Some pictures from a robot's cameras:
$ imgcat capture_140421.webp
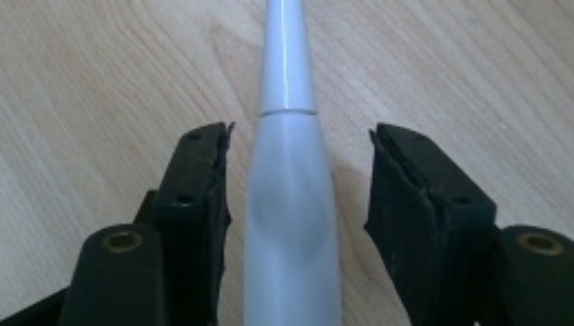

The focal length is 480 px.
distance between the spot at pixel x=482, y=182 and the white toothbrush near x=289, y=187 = 6.2 cm
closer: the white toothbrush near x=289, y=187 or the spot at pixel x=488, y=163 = the white toothbrush near x=289, y=187
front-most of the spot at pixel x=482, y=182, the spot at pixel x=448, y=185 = the spot at pixel x=448, y=185
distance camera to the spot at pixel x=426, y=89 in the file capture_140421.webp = 14.0 cm
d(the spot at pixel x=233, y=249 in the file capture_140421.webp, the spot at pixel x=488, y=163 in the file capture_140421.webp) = 7.5 cm
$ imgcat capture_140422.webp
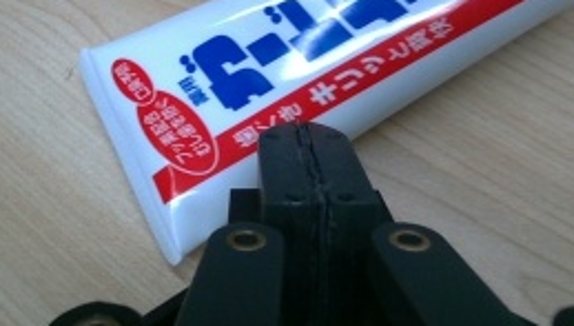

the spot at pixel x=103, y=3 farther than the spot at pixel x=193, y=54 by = 2.7 cm
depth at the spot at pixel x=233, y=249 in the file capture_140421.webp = 13.5 cm
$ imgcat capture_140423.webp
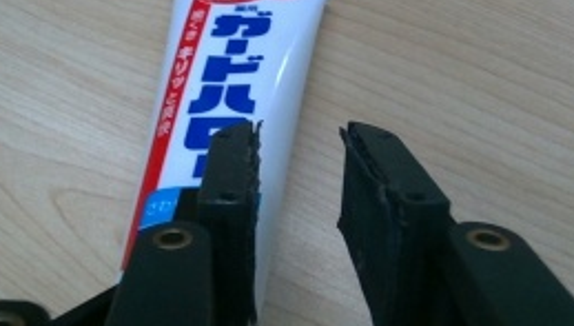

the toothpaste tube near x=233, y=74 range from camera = 15.2 cm
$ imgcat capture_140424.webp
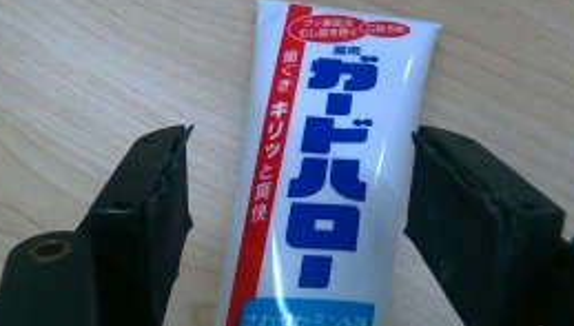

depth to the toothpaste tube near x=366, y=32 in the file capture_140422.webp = 11.1 cm
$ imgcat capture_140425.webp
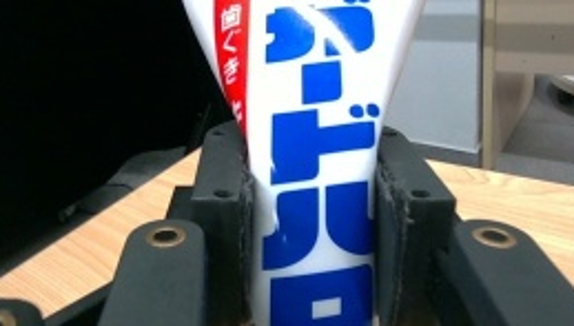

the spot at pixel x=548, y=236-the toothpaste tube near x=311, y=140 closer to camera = the toothpaste tube near x=311, y=140
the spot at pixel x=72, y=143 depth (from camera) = 128.4 cm
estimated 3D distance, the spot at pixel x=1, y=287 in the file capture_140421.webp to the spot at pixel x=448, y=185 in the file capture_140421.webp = 13.2 cm
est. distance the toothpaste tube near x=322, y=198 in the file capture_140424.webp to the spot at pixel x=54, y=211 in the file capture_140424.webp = 8.6 cm
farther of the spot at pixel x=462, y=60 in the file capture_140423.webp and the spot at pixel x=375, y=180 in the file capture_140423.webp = the spot at pixel x=462, y=60 in the file capture_140423.webp
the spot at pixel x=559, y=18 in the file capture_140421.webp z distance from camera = 14.0 cm
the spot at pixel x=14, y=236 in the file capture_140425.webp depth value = 122.7 cm
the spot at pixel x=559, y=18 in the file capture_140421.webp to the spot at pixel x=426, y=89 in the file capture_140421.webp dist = 4.3 cm
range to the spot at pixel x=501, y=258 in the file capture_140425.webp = 6.8 cm
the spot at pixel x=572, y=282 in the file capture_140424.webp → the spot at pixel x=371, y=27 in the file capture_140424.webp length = 10.2 cm
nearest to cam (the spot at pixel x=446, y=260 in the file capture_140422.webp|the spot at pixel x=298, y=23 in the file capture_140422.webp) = the spot at pixel x=446, y=260 in the file capture_140422.webp
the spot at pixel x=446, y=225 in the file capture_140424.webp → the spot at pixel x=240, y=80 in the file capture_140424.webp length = 9.4 cm
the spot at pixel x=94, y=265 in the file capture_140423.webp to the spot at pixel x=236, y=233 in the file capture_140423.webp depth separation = 7.7 cm
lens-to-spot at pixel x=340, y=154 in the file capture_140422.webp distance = 8.5 cm
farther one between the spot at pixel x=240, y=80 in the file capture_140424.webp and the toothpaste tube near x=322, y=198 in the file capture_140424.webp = the spot at pixel x=240, y=80 in the file capture_140424.webp
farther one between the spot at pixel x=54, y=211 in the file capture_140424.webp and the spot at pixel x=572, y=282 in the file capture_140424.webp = the spot at pixel x=54, y=211 in the file capture_140424.webp
